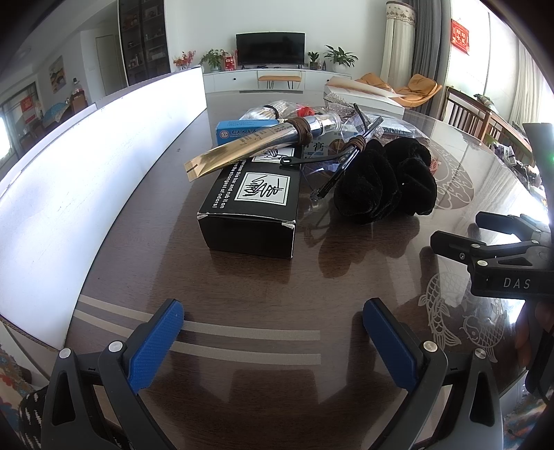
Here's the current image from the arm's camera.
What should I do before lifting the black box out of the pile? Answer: Move the gold tube resting on it first.
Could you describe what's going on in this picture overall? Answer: A gripper with blue fingertips reaches over a shiny dark brown table where a pile of mixed items sits, including a black box, a gold tube and a bundle of soft black material. Behind the table is a bright room with a screen, potted plants and chairs.
Okay, the gold tube at x=249, y=148 versus the black box at x=252, y=204: which one's closer to the camera? Answer: the black box
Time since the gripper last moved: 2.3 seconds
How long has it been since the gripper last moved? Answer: 2.3 seconds
Any idea how wide the black box at x=252, y=204 is? Answer in cm. Answer: 5.7 centimeters
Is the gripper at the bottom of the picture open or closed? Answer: The gripper is open, with its two fingers spread apart.
